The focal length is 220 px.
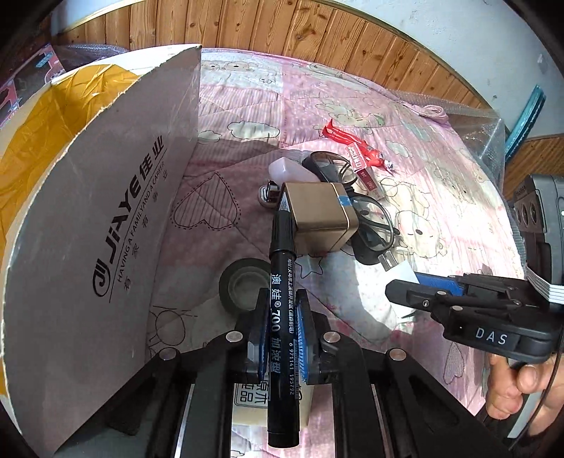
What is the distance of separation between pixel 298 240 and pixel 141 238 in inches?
4.34

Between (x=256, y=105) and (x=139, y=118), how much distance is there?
25.6cm

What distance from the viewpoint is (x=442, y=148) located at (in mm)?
431

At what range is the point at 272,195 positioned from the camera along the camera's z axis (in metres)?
0.195

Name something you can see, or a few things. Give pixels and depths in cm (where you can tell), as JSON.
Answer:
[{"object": "pale pink case", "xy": [287, 169], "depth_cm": 17.3}, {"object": "tissue pack", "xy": [254, 402], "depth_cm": 10.2}, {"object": "gold tin", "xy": [321, 215], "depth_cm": 15.5}, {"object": "wood-panelled wall", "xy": [317, 39]}, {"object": "black marker pen", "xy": [282, 299], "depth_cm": 10.3}, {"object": "cardboard box", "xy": [88, 229]}]

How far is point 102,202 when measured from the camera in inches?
2.80

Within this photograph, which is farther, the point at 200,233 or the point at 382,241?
the point at 382,241

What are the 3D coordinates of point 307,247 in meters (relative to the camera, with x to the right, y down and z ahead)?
(0.020, 0.007, 0.172)

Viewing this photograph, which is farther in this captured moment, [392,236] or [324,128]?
[324,128]

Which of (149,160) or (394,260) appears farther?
(394,260)

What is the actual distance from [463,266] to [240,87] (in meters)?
0.474

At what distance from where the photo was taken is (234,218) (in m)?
0.189

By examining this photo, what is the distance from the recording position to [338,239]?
0.172m

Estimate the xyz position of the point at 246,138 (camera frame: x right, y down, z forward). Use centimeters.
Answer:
(-4.4, -12.4, 24.6)

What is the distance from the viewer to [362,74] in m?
0.471

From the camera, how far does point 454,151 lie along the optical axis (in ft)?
1.520

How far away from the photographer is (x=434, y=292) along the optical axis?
120 mm
